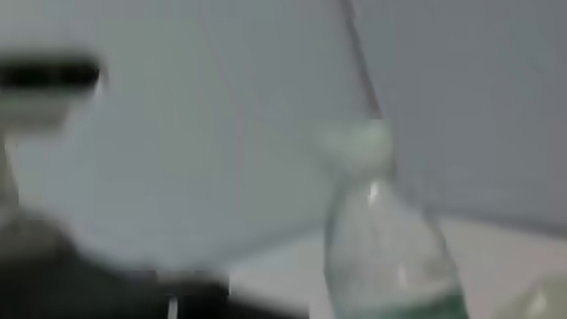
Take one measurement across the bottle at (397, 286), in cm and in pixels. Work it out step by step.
Real size ≈ 5.7 cm
Opposite edges: (334, 305), (456, 270)
Size in the image = sqrt((456 - 334)^2 + (305 - 270)^2) = 127 px
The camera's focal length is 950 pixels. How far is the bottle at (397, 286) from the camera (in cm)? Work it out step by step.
Distance = focal length * real size / size in the image = 950 * 5.7 / 127 = 42.6 cm
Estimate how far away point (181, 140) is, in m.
0.87
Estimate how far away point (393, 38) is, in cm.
86.3
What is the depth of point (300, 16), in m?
0.91
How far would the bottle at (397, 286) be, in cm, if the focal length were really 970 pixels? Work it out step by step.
Distance = focal length * real size / size in the image = 970 * 5.7 / 127 = 43.5 cm
